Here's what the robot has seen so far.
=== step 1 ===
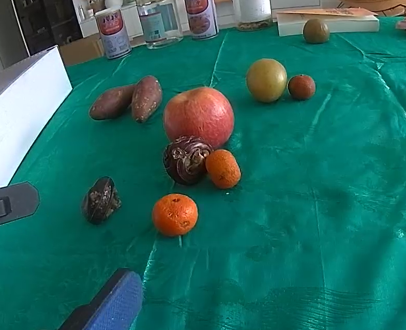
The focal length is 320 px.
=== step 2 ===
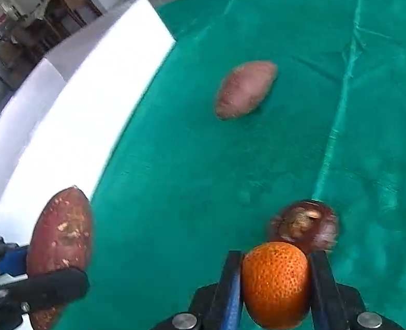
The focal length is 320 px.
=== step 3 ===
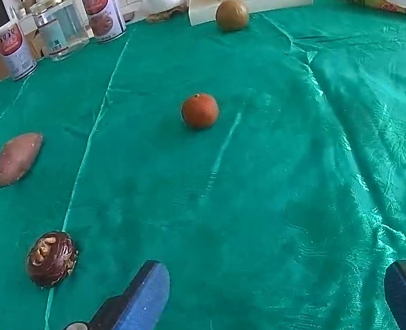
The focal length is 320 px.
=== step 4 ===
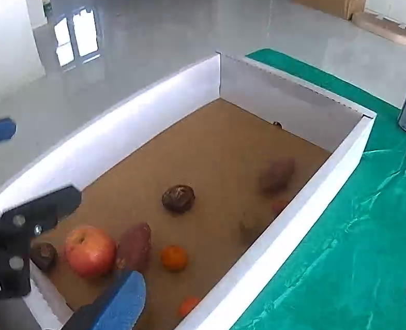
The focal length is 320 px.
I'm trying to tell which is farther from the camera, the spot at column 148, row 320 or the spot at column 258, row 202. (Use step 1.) The spot at column 258, row 202
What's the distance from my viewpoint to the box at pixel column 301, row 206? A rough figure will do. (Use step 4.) 0.32 m
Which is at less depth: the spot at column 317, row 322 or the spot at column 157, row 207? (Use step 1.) The spot at column 317, row 322
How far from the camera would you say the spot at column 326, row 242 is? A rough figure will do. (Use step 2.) 0.17 m
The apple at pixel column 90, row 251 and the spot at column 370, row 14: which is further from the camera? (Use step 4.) The spot at column 370, row 14
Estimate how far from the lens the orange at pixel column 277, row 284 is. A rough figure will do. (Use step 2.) 0.09 m
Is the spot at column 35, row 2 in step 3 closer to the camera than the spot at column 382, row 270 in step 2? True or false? False
